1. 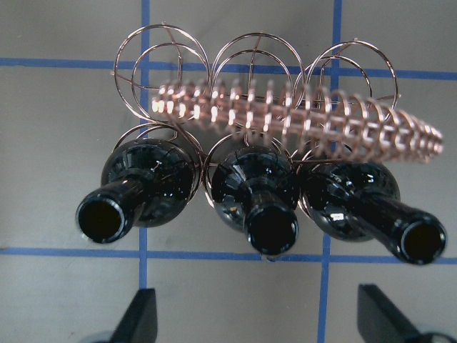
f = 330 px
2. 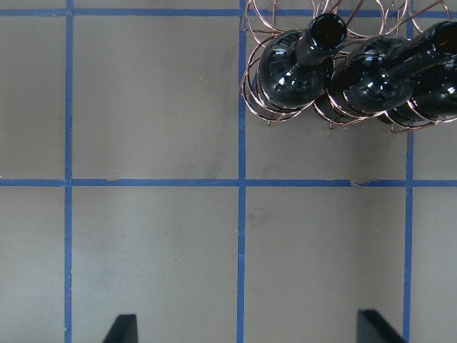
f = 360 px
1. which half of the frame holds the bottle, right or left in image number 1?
left
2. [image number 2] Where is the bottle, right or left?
right
